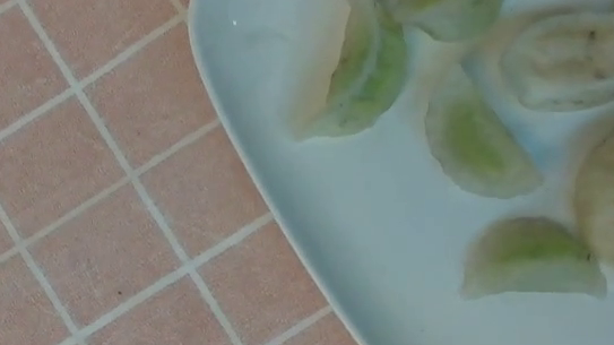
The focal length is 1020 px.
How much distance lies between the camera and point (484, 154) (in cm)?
35.5

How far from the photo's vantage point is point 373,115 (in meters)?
0.36

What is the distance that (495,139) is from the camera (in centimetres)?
35.6

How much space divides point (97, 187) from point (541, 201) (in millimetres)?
156

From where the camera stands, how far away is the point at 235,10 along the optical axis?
0.36 m

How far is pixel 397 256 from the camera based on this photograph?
0.36 meters

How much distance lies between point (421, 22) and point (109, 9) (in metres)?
0.11

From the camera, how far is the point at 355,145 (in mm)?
365

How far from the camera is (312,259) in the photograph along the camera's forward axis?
346mm

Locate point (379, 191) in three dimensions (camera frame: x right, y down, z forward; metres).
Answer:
(0.025, 0.007, 0.363)

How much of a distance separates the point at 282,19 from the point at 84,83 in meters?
0.07

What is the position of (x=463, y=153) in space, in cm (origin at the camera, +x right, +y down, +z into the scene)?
(5.3, -0.6, 35.7)

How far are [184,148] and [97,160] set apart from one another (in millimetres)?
32

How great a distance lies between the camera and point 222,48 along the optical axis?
35.4 cm

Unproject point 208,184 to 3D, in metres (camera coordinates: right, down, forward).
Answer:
(-0.035, 0.004, 0.366)

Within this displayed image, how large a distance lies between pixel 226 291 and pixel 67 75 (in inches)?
3.86

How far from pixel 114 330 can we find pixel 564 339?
157 millimetres

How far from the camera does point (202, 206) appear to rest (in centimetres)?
36.5
